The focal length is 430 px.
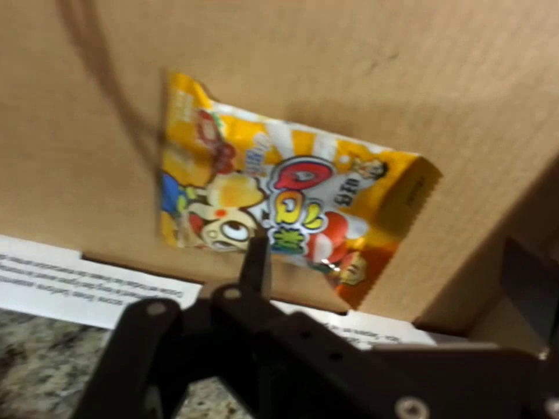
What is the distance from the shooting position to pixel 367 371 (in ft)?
0.255

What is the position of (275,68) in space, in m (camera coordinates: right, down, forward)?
(-0.001, -0.054, 0.165)

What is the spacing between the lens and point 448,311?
0.252 meters

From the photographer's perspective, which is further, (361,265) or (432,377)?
(361,265)

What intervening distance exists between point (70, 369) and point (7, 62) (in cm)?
14.3

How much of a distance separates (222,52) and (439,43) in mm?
81

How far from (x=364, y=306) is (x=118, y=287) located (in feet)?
0.448

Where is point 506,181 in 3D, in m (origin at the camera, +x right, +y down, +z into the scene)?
(0.106, -0.013, 0.192)

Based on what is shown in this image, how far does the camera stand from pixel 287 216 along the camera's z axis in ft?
0.623

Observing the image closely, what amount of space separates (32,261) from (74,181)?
5.1 centimetres

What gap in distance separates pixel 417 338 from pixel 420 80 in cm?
15.9

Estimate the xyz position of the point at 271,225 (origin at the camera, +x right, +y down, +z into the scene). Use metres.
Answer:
(-0.003, 0.007, 0.193)

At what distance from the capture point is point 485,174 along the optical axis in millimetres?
191

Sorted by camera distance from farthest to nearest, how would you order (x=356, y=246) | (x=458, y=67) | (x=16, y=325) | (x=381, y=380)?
(x=16, y=325), (x=356, y=246), (x=458, y=67), (x=381, y=380)

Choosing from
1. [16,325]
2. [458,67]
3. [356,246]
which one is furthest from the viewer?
[16,325]

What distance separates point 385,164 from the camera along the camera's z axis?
172 millimetres

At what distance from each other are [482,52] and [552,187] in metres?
0.080

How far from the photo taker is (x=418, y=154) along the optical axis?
0.609ft

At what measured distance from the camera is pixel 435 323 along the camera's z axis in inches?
10.22

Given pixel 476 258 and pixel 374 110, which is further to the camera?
pixel 476 258

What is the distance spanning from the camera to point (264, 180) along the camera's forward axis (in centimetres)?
18.0

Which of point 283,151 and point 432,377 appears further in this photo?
point 283,151

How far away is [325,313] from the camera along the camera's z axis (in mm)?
247
